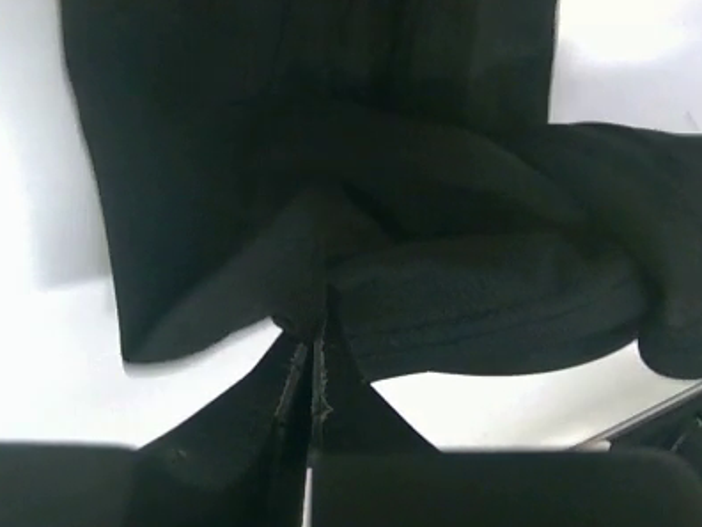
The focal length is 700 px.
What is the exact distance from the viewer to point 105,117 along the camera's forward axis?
0.692ft

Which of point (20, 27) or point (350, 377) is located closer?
point (350, 377)

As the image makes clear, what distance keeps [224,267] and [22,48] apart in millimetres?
86

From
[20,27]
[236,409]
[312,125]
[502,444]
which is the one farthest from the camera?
[502,444]

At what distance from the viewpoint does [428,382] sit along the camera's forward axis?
375mm

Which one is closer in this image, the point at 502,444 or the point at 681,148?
the point at 681,148

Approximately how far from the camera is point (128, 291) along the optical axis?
0.240m

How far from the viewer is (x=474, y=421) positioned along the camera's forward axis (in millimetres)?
417

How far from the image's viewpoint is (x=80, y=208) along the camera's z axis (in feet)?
0.744

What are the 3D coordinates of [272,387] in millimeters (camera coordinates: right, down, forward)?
(-12, 18, 102)

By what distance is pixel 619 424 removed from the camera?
52.6 centimetres

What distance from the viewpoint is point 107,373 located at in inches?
10.40

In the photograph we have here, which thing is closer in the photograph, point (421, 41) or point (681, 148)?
point (681, 148)

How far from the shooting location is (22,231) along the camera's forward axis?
22.0 centimetres

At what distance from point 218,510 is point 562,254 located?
0.177 meters

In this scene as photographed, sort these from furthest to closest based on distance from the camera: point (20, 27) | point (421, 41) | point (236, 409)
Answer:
point (421, 41), point (20, 27), point (236, 409)

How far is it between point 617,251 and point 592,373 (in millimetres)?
280

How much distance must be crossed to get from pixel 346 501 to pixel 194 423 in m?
0.061

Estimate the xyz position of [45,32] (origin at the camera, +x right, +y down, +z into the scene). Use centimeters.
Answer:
(-8.8, -6.6, 19.6)

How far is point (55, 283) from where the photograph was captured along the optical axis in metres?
0.235

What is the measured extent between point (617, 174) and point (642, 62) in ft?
0.564

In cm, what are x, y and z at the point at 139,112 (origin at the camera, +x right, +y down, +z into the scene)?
(-6.6, -4.7, 21.4)
